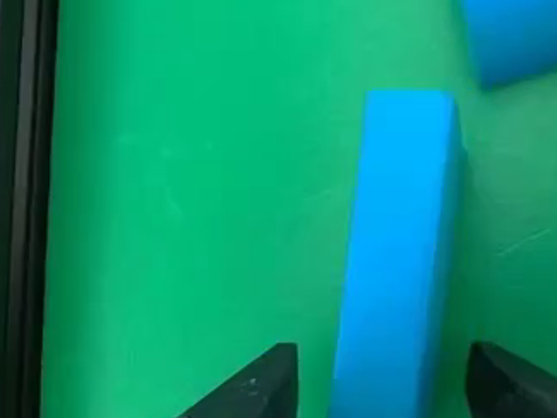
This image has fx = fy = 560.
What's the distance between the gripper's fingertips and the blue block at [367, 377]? About 22 mm straight-line.
